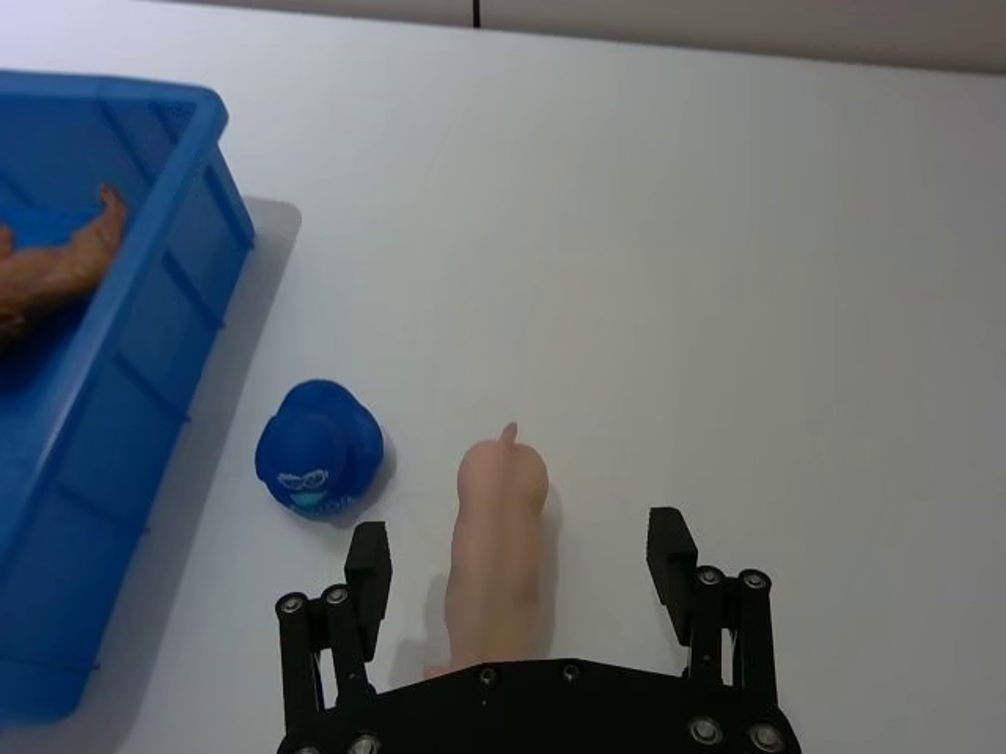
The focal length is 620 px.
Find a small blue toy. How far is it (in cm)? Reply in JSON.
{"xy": [319, 454], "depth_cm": 20.6}
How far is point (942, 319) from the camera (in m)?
0.272
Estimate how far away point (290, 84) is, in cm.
36.2
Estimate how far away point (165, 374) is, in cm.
23.5
